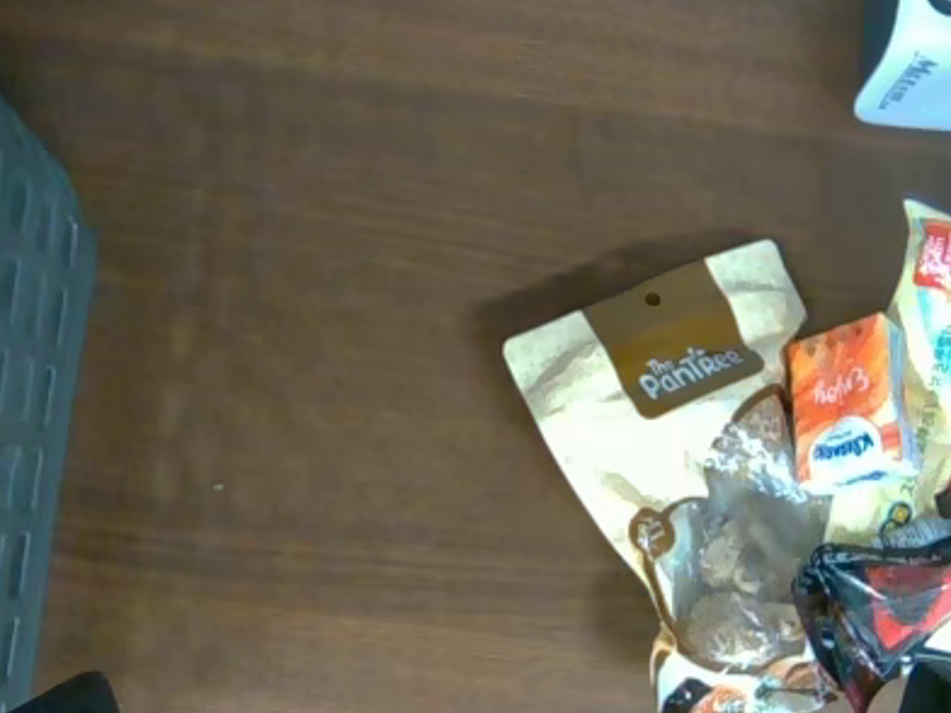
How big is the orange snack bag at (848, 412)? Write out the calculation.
Physical size ≈ 7.4 cm
Endpoints: (837, 328), (858, 481)
Size in pixels = √((858 − 837)² + (481 − 328)²) = 154 px
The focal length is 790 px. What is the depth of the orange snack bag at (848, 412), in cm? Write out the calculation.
Distance from the camera = focal length × physical size ÷ size in pixels = 790 × 7.4 ÷ 154 = 38.0 cm
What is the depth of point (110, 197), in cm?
40.4
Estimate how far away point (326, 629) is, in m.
0.388
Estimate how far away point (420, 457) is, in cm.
39.8
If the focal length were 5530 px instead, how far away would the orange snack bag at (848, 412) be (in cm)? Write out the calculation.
Distance from the camera = focal length × physical size ÷ size in pixels = 5530 × 7.4 ÷ 154 = 265.7 cm
